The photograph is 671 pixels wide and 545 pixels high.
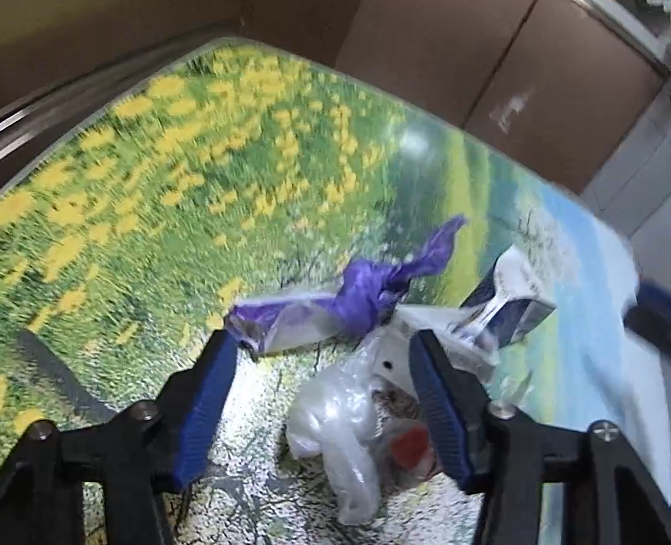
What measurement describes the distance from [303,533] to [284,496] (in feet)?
0.063

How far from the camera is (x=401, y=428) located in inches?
4.90

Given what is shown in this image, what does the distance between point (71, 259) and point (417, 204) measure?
24.2 centimetres

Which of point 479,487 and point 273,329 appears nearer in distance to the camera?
point 479,487

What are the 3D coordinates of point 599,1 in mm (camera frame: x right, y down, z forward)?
(717, -691, 609)

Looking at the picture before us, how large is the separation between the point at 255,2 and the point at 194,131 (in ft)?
1.386

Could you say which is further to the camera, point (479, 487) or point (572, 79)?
point (572, 79)

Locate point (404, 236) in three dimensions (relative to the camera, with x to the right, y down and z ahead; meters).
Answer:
(0.048, -0.025, 0.258)

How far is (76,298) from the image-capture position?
155 mm

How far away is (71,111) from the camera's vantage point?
30.0cm

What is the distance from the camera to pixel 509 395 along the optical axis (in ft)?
0.681

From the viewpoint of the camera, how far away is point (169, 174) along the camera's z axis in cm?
22.0

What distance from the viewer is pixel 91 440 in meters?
0.065

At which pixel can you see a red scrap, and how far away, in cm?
[409,444], 12.0 cm

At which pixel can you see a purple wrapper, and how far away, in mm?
[367, 297], 181 mm

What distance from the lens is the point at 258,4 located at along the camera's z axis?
50.5 centimetres

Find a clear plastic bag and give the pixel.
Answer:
(342, 414)

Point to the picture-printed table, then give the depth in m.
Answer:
[134,169], 0.213 m

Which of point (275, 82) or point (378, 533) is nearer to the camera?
point (378, 533)

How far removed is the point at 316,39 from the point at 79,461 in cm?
99.4

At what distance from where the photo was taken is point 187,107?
0.871 ft
